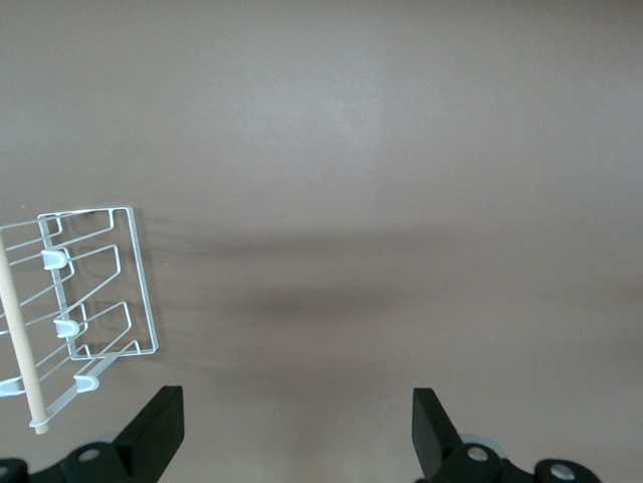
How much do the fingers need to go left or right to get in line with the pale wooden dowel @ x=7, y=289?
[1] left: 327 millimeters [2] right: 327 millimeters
1
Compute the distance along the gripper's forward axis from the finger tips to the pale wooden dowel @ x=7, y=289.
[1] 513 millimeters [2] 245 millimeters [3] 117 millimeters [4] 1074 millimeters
2
